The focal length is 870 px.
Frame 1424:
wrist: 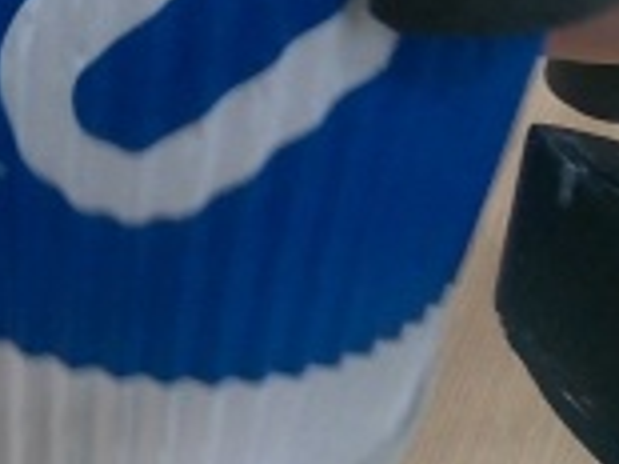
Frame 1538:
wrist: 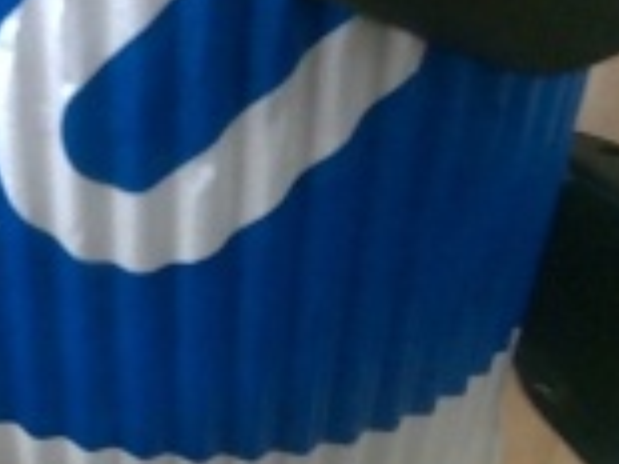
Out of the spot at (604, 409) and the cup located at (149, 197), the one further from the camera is the spot at (604, 409).
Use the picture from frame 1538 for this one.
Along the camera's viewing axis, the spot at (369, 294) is 0.07 metres out.
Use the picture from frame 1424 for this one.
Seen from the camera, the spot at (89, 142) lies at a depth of 0.06 metres.
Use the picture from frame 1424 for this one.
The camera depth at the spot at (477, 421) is 0.22 metres.
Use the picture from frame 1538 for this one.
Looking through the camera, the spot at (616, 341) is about 0.09 metres away.
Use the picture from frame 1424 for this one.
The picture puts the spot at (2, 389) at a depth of 0.07 metres.
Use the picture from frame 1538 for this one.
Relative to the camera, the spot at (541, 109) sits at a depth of 0.07 metres.
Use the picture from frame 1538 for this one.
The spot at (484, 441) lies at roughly 0.09 metres from the camera.
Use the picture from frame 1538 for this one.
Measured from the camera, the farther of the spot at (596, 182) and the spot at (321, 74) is the spot at (596, 182).
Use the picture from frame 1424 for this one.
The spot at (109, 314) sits 0.07 metres from the camera.
